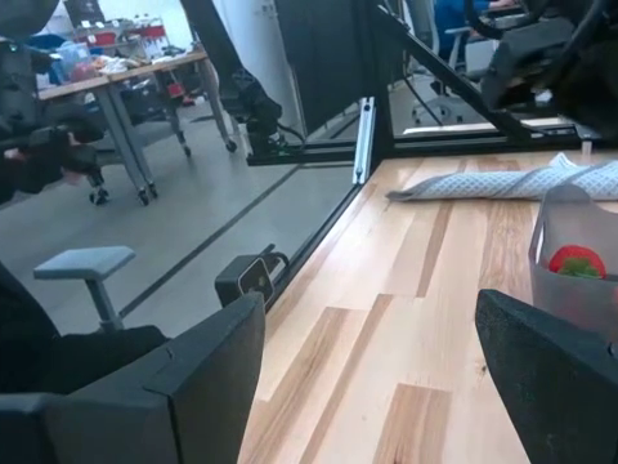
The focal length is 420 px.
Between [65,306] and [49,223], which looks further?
[49,223]

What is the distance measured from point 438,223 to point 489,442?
0.921 feet

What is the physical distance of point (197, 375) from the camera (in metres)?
0.066

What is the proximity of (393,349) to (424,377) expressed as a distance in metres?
0.035

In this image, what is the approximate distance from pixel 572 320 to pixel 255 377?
0.224m

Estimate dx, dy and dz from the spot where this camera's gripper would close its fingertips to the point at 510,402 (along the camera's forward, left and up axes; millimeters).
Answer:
(-21, -27, -18)

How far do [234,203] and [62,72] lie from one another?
142.8 centimetres

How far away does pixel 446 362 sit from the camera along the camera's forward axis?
0.297 metres

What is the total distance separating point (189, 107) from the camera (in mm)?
4918

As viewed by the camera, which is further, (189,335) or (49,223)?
(49,223)

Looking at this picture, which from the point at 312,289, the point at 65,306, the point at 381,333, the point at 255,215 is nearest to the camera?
the point at 381,333

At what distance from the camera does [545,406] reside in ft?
0.247

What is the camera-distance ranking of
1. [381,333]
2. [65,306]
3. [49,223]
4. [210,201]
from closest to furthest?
[381,333], [65,306], [210,201], [49,223]

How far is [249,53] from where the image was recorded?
3.901 meters

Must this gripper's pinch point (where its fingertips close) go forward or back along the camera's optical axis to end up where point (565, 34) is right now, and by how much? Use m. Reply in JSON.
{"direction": "forward", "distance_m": 0.100}

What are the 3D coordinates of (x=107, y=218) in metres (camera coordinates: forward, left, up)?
(3.347, 1.571, 0.105)

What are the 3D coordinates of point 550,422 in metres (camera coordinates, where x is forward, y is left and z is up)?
(0.074, -0.044, -0.035)

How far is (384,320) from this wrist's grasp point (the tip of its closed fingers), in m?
0.256

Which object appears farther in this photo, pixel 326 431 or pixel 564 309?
pixel 326 431

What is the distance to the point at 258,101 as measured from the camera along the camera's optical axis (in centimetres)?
77.7

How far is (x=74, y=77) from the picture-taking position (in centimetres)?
293.9

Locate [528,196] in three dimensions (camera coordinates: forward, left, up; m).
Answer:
(0.479, -0.260, 0.042)

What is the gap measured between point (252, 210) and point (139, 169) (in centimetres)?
122.8

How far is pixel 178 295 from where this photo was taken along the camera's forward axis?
211.1cm

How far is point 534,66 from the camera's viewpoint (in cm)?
22.3

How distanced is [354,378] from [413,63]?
1.831 ft

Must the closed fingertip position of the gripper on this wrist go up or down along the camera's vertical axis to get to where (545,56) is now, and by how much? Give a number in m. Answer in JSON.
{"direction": "up", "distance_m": 0.114}
